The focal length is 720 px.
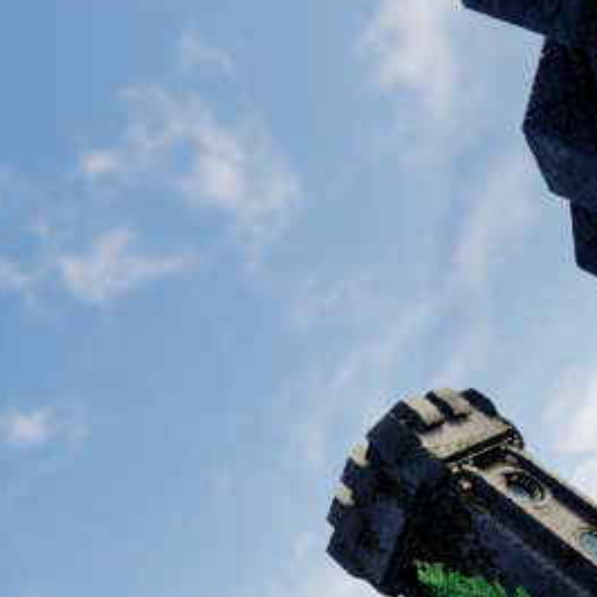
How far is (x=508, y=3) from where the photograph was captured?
564cm

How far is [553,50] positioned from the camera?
25.1 ft

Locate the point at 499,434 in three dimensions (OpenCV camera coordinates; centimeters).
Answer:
(943, 625, 3170)

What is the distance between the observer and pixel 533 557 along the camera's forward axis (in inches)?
1011

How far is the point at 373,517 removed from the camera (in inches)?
1215

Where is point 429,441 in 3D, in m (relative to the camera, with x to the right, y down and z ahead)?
(5.84, 6.06, 29.98)

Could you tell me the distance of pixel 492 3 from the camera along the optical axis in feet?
18.9

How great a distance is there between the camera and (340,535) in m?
32.6

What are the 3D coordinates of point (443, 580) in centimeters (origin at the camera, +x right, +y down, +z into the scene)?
(477, 894, 2228)

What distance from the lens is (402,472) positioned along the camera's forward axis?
29.4m

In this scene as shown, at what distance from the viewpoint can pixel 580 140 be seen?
705 centimetres

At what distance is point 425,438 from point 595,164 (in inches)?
962

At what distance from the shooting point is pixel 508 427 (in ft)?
107
